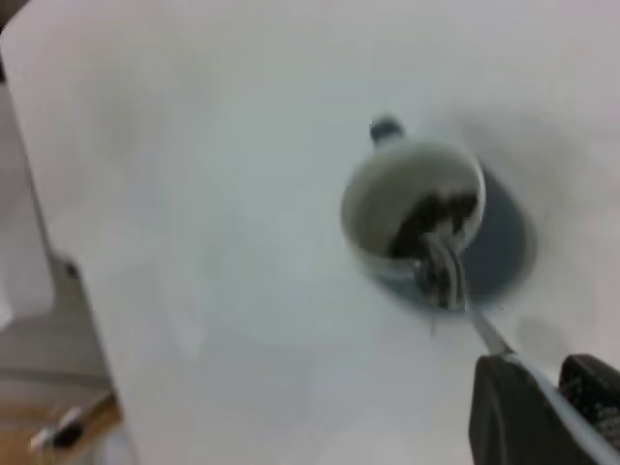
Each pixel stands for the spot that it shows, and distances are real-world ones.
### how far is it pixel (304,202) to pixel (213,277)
0.09m

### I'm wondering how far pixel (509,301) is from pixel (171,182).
0.31m

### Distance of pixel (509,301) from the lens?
0.34m

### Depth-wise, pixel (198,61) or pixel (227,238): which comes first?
pixel (227,238)

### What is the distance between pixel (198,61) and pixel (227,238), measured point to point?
0.20m

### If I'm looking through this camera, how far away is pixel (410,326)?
0.37m

